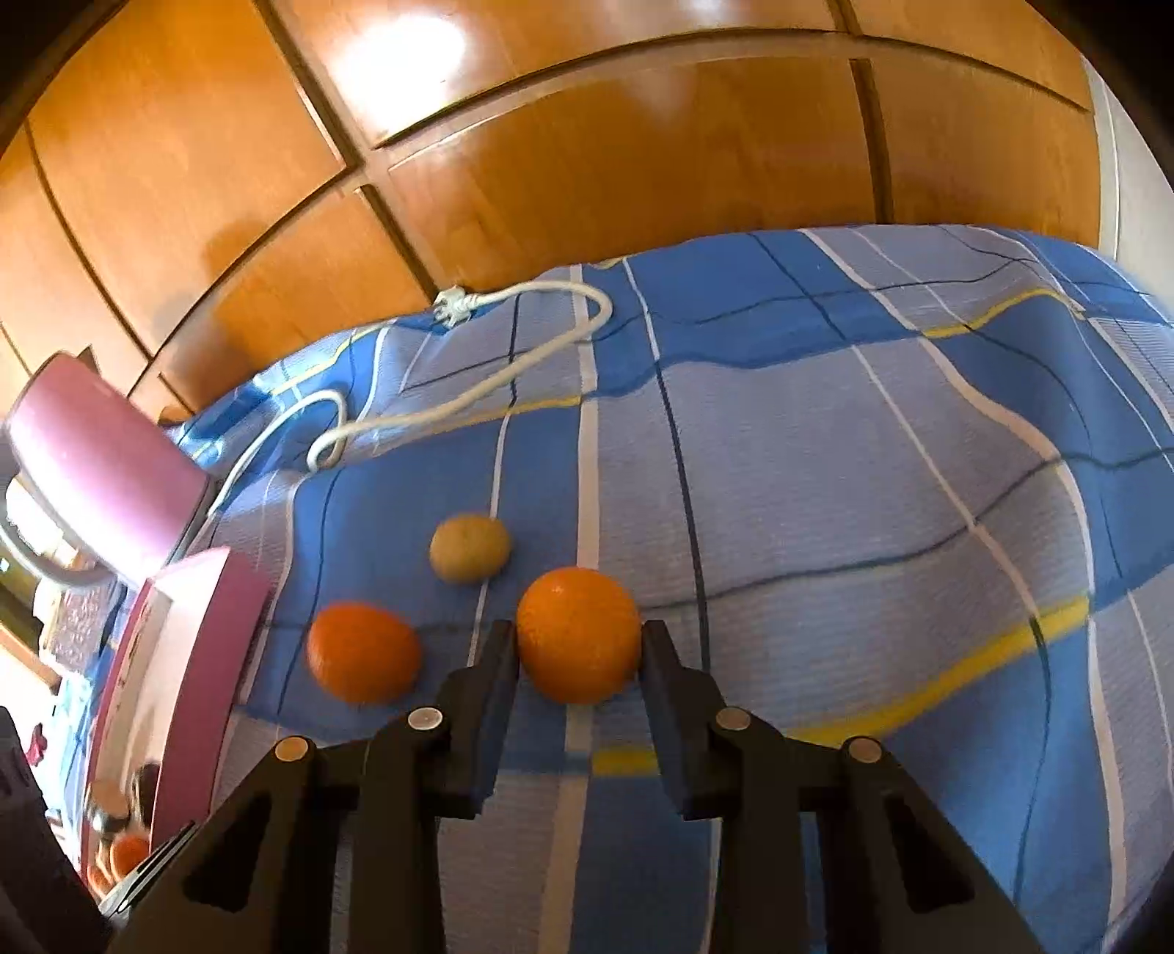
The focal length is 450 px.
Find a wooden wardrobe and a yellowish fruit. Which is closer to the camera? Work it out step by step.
Wooden wardrobe: pixel (514, 147), depth: about 24.3 cm
Yellowish fruit: pixel (470, 547), depth: about 15.5 cm
Depths: 15.5 < 24.3
Closer: yellowish fruit
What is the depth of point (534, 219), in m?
0.289
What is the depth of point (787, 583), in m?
0.122
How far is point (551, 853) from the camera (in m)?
0.096
